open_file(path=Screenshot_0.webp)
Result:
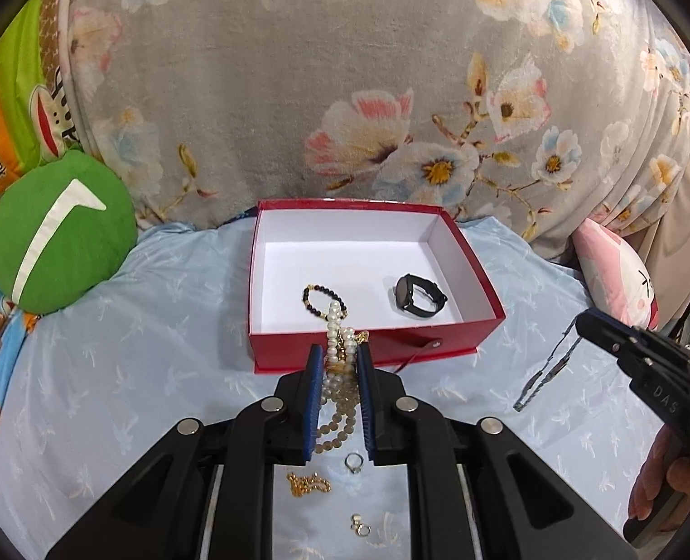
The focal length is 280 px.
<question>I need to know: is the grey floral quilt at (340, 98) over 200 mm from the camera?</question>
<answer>yep</answer>
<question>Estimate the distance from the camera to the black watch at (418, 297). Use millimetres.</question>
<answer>Close to 448 mm.</answer>
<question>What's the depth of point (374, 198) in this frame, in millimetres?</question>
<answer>About 561 mm.</answer>
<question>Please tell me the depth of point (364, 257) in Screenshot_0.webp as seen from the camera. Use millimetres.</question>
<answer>Point (364, 257) in Screenshot_0.webp sits about 492 mm away.</answer>
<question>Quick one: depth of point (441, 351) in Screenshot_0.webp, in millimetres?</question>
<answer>Roughly 374 mm.</answer>
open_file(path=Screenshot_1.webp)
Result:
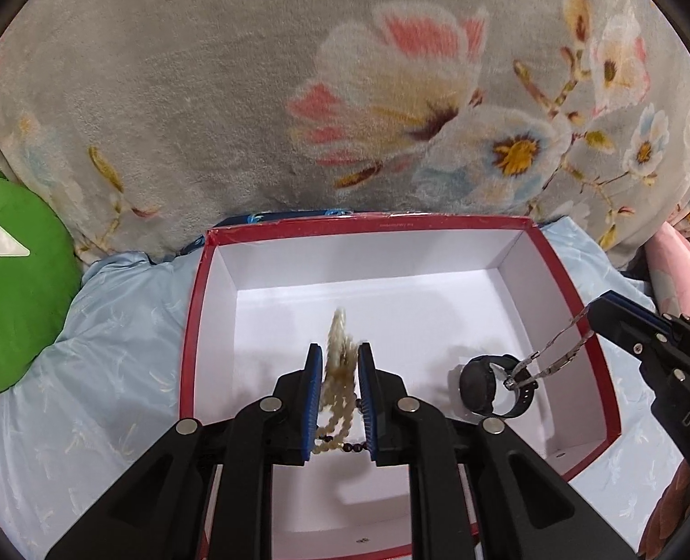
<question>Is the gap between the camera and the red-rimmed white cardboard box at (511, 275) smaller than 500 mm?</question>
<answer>yep</answer>
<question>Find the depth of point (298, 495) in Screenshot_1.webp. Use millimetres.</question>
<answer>174 mm from the camera.</answer>
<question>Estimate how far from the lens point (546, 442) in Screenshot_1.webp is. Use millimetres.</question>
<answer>Approximately 197 mm.</answer>
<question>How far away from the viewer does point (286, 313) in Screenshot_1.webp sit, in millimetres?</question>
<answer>271 mm or so.</answer>
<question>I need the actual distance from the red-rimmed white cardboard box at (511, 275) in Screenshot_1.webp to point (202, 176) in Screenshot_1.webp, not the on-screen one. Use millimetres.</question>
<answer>Looks like 372 mm.</answer>
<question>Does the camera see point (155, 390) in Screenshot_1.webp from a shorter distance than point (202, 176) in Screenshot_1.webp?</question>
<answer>yep</answer>
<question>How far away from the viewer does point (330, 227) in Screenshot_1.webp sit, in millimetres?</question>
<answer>Its depth is about 231 mm.</answer>
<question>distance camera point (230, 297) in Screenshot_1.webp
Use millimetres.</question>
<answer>The depth is 255 mm.</answer>
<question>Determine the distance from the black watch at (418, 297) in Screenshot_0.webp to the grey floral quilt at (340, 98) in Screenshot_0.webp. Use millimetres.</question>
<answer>Roughly 347 mm in a straight line.</answer>
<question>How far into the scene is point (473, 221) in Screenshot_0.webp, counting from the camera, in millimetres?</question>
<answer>Estimated at 611 mm.</answer>
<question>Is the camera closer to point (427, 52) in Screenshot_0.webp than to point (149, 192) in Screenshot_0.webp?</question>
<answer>yep</answer>
